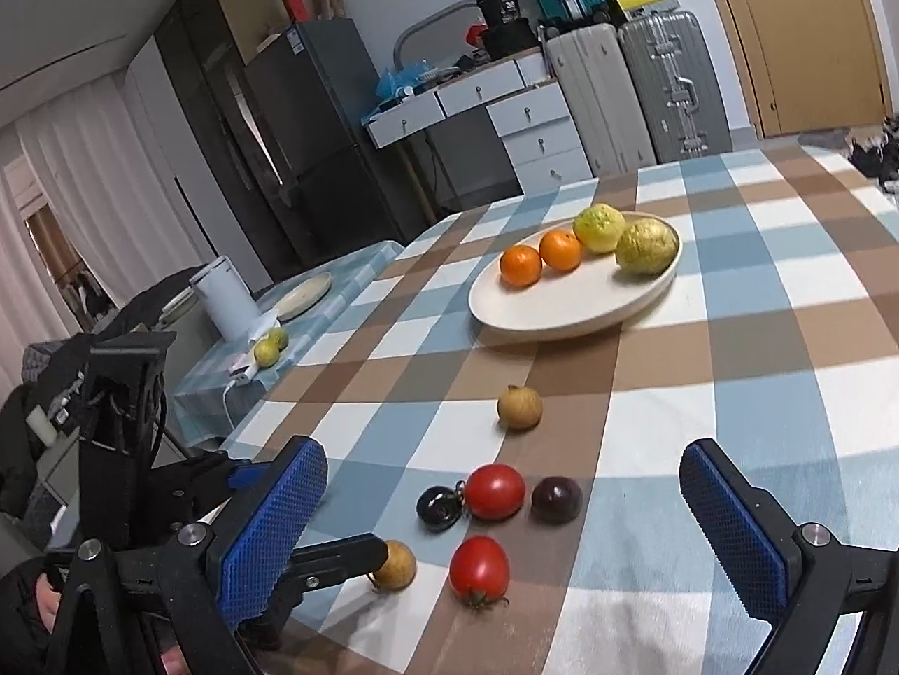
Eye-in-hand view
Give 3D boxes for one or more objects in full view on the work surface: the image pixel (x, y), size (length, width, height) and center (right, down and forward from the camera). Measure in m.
- red tomato: [479, 573]; [0.032, 0.024, 0.026]; [0.014, 0.115, 0.183] m
- dark purple grape: [555, 500]; [0.025, 0.015, 0.022]; [0.054, 0.085, 0.201] m
- red tomato: [493, 491]; [0.030, 0.021, 0.028]; [0.025, 0.086, 0.218] m
- small brown fruit: [519, 408]; [0.028, 0.016, 0.024]; [0.046, 0.048, 0.267] m

